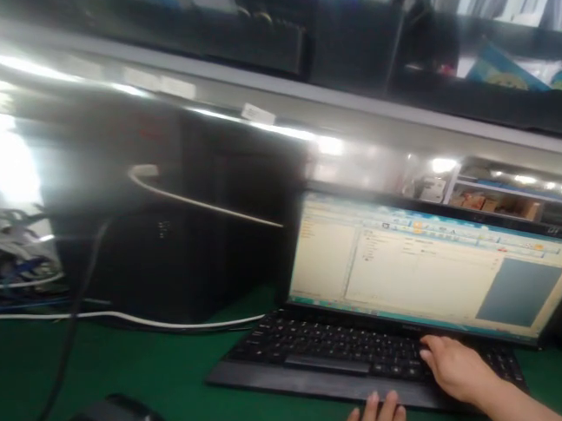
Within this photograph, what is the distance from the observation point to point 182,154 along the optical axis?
425 millimetres

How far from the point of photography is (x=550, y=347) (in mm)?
348

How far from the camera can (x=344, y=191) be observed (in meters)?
0.384

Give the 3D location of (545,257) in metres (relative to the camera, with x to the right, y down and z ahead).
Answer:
(0.336, 0.076, 0.265)

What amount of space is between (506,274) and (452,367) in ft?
0.946

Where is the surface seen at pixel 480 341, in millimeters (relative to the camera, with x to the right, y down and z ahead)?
(308, 297, 355)

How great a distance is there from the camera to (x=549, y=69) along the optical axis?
0.735ft

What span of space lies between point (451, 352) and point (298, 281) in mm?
264

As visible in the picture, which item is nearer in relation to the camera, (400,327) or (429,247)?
(429,247)

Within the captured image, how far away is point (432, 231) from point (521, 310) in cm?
37.1

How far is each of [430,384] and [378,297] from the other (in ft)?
0.579

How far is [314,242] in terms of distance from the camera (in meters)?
0.420

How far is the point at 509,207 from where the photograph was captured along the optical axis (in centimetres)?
392.6

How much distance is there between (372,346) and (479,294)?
20.0 cm

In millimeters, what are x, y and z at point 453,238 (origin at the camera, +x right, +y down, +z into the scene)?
(215, 43, 325)

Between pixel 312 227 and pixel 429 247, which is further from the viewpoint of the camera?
pixel 312 227

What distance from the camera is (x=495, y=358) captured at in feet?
1.033

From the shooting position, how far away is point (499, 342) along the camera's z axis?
347mm

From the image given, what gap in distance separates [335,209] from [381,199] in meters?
0.067

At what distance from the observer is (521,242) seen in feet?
0.921
